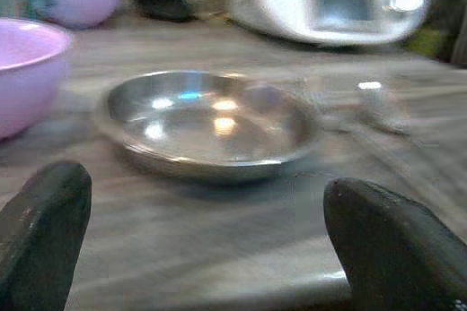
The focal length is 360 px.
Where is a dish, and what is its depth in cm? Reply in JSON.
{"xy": [207, 124], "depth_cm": 29.0}
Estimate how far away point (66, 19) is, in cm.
53.7
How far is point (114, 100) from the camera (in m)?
0.264
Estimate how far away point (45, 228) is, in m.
0.070
